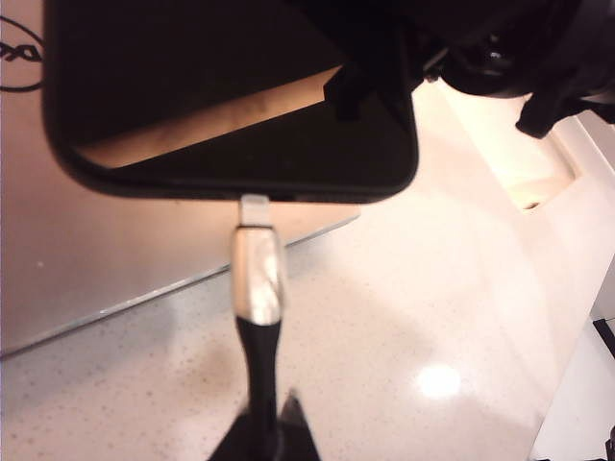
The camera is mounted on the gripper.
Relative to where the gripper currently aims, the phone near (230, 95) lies 0.3 inches left and 2.4 inches up.
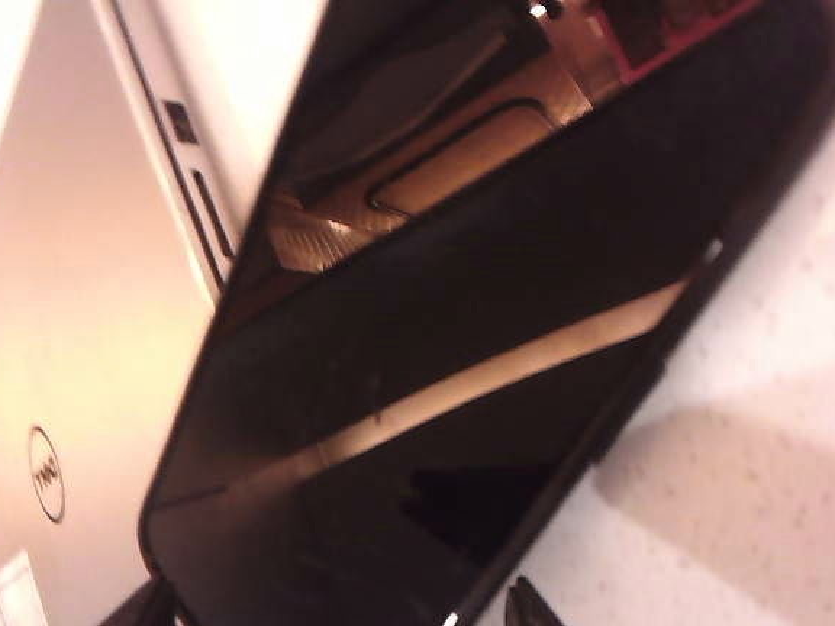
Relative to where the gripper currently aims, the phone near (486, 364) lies 0.8 inches right and 0.9 inches up.
